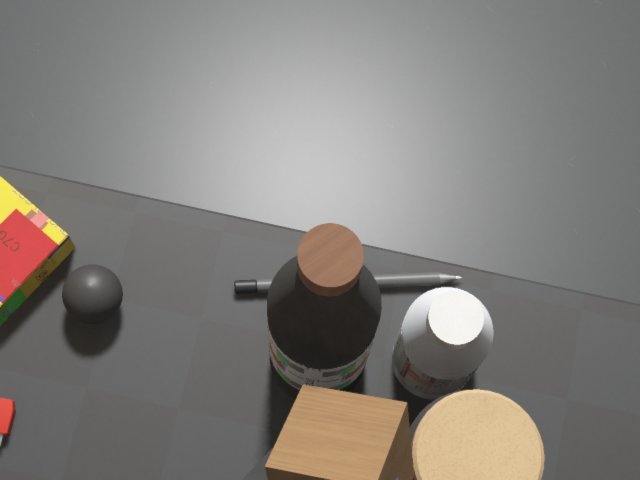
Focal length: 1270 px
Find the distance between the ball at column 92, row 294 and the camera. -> 76.1 centimeters
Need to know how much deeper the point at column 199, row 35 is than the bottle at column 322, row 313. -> 115.3 centimeters
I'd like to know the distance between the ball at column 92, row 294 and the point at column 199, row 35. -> 105.3 centimeters
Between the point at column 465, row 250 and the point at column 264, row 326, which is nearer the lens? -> The point at column 264, row 326
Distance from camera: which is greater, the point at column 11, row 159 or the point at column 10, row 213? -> The point at column 11, row 159
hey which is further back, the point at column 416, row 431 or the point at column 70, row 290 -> The point at column 70, row 290
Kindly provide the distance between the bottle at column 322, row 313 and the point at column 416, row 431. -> 8.3 centimeters
